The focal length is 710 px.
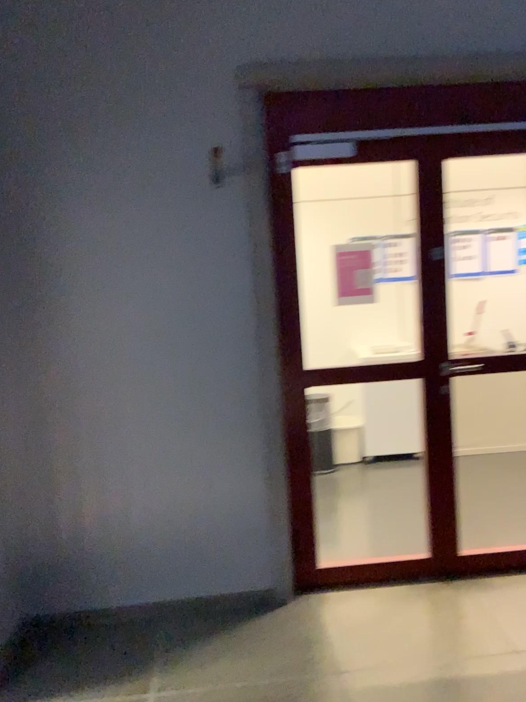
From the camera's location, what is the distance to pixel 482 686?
2.62 meters

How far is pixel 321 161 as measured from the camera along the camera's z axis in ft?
10.8

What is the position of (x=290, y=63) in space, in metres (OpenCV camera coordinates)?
(0.12, -1.28, 3.18)

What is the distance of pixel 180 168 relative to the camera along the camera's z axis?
3193 millimetres

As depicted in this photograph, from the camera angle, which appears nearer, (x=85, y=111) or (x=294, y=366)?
(x=85, y=111)

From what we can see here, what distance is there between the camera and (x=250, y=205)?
3224 millimetres

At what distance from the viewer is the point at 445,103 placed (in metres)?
3.32

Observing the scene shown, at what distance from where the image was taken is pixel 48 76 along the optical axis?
10.2 ft

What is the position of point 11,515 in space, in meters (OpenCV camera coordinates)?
(-1.15, 0.75, 3.30)

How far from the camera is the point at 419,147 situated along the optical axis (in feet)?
10.9

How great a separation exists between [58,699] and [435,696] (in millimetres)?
1418

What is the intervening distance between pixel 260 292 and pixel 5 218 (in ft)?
3.83

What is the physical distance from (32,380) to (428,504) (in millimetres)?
2014

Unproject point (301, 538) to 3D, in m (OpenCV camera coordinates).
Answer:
(0.19, 0.91, 3.47)

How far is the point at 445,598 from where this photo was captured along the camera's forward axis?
3.33 metres

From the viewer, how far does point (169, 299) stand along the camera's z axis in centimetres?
325

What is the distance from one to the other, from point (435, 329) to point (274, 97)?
1324 millimetres

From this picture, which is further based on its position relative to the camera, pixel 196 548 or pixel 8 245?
pixel 196 548

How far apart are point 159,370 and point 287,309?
0.66m

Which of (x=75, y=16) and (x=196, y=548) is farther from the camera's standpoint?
(x=196, y=548)

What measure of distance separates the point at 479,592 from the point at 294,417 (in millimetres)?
1214
